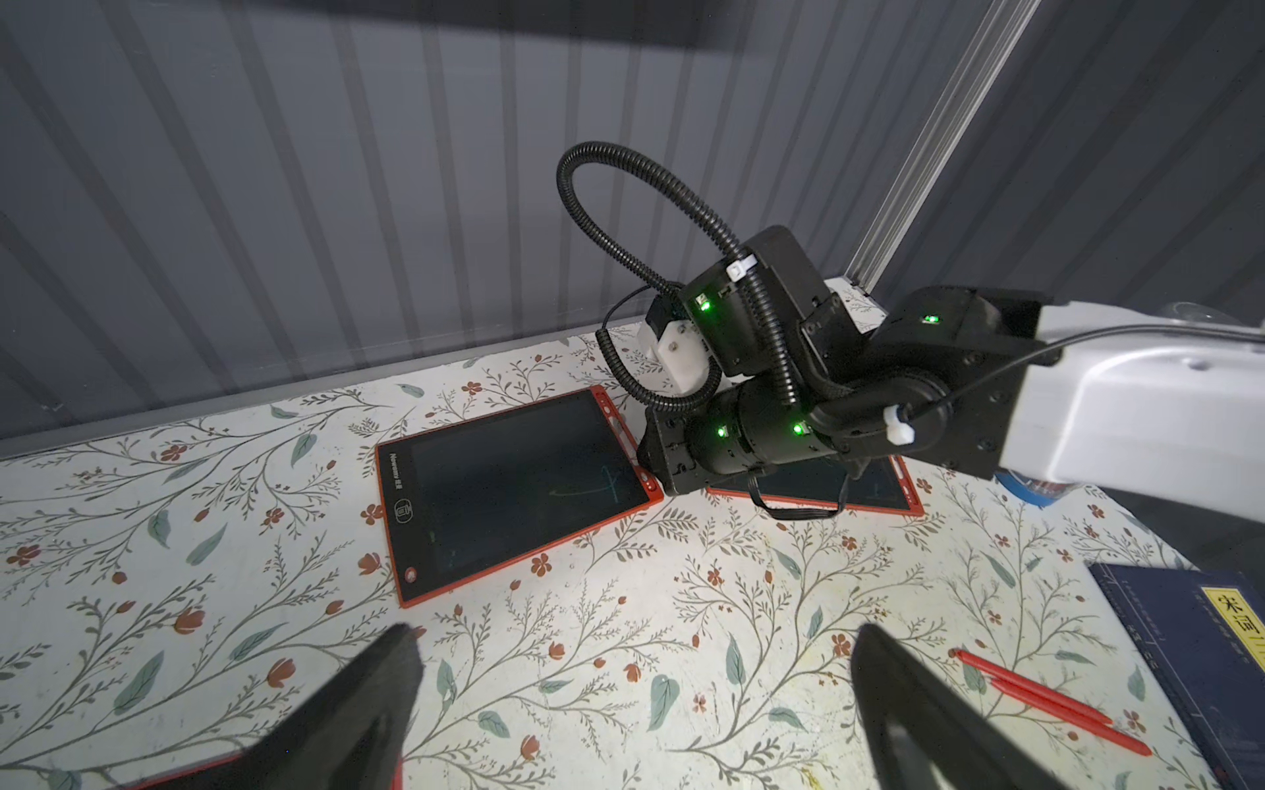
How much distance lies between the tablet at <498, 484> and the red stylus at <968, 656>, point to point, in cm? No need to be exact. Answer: 41 centimeters
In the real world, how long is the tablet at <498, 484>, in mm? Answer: 221 millimeters
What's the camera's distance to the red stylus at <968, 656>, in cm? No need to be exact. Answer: 35 centimeters
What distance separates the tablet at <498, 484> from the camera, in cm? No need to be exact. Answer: 39 centimeters
